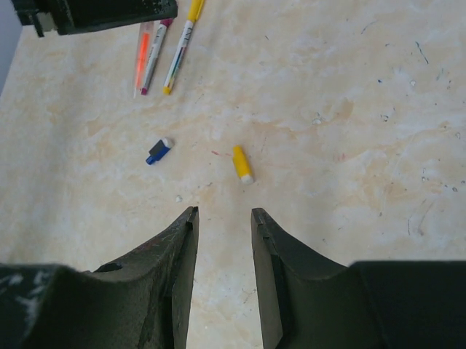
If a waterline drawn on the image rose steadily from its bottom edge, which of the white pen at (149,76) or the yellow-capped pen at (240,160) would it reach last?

the white pen

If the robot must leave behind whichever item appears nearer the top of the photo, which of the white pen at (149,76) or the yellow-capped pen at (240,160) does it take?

the yellow-capped pen

